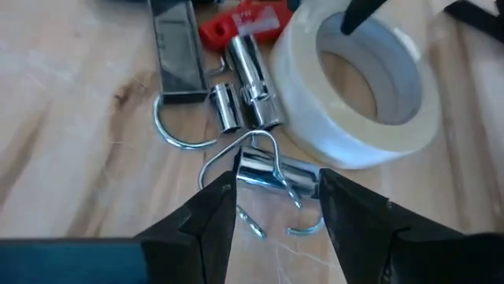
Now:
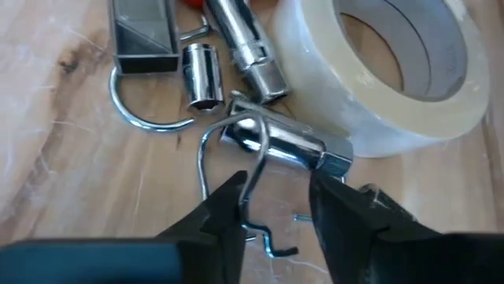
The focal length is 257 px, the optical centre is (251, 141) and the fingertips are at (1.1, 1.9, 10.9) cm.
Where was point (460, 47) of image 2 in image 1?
[416, 84]
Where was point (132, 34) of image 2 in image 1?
[173, 76]
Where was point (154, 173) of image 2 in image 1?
[187, 181]
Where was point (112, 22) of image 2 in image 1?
[158, 68]
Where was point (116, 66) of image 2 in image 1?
[158, 99]
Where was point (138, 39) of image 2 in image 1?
[177, 80]
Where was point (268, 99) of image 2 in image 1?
[268, 126]
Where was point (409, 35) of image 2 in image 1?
[381, 71]
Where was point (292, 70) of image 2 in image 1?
[286, 103]
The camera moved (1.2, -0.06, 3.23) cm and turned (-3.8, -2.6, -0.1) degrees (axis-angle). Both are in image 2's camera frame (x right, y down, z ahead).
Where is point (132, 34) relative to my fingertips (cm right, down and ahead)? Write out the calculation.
In image 1: (173, 76)
Lens distortion: small
Without the rotation = (173, 76) rotated by (3.8, 2.6, 0.1) degrees = (184, 58)
Shift in x = 184 - 132 = 52 px
Pixels from centre = 184 - 251 = -67 px
Depth = (focal length · move right - pixels from centre · move ahead) / shift = (257 · 1.2 - (-67) · 3.23) / 52 = (308.4 - (-216.41)) / 52 = 524.81 / 52 = 10.1 cm
Right of the camera = (x - centre x) · depth / focal length = (132 - 251) · 10.1 / 257 = -4.7 cm
Down from the camera = (y - centre y) · depth / focal length = (34 - 141) · 10.1 / 257 = -4.2 cm
From the fingertips = (right, down, depth) - fingertips = (-4.7, -4.2, 10.1) - (1.1, 1.9, 10.9) = (-5.8, -6.1, -0.8) cm
Would the fingertips close on that exact spot? no
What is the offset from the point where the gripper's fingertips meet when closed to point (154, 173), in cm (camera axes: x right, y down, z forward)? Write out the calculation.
In image 1: (187, 181)
Lens distortion: small
Without the rotation = (187, 181) rotated by (3.8, 2.6, 0.1) degrees = (200, 163)
Shift in x = 200 - 154 = 46 px
Pixels from centre = 200 - 251 = -51 px
Depth = (focal length · move right - pixels from centre · move ahead) / shift = (257 · 1.2 - (-51) · 3.23) / 46 = (308.4 - (-164.73)) / 46 = 473.13 / 46 = 10.3 cm
Right of the camera = (x - centre x) · depth / focal length = (154 - 251) · 10.3 / 257 = -3.9 cm
Down from the camera = (y - centre y) · depth / focal length = (173 - 141) · 10.3 / 257 = 1.3 cm
From the fingertips = (right, down, depth) - fingertips = (-3.9, 1.3, 10.3) - (1.1, 1.9, 10.9) = (-5.0, -0.6, -0.6) cm
Would the fingertips close on that exact spot? maybe
